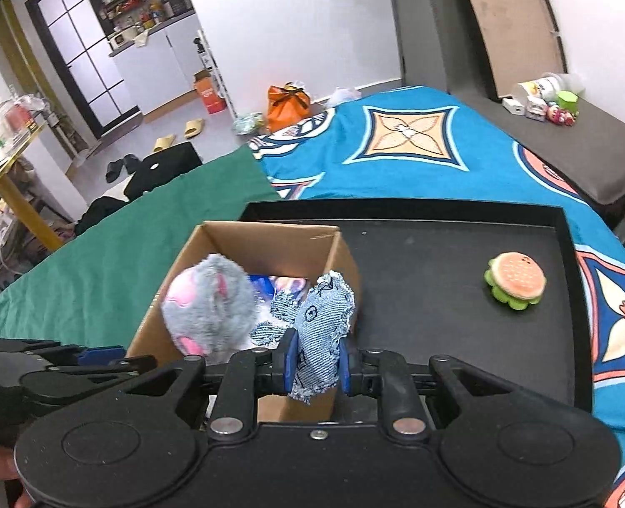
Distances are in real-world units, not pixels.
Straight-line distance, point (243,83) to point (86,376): 60.9 inches.
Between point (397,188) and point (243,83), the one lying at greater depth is point (243,83).
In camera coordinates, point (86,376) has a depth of 5.6 inches.
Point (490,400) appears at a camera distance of 2.3 inches.
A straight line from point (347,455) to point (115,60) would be 113.8 inches long.
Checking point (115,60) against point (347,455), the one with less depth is point (347,455).
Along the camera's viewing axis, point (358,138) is 20.1 inches out.
